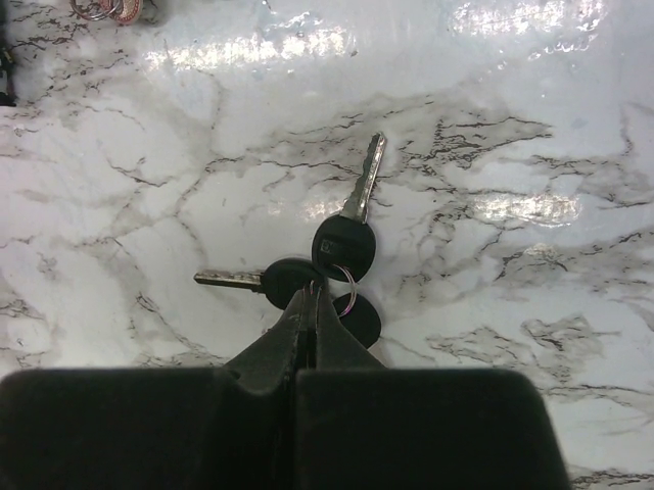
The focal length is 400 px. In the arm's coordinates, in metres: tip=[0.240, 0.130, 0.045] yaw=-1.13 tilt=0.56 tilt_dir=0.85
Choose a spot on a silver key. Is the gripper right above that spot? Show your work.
Silver key: pixel (355, 209)
Spot straight below the gripper: (330, 271)
Gap right in the picture ≈ 0.009 m
Gap up in the picture ≈ 0.026 m
Picture right, in the arm's axes = (cos(yaw), sin(yaw)) = (cos(-1.13), sin(-1.13)) = (0.427, -0.904)
Picture up, in the arm's axes = (-sin(yaw), cos(yaw)) = (0.904, 0.427)
Move = gap right * picture right + gap up * picture up = 0.009 * (0.427, -0.904) + 0.026 * (0.904, 0.427) = (0.027, 0.003) m
New position = tip + move = (0.240, 0.130) + (0.027, 0.003) = (0.267, 0.133) m
Distance to move = sqrt(0.027^2 + 0.003^2) = 0.027 m
Lined up (within 0.02 m)? 0.027 >= 0.02, so no
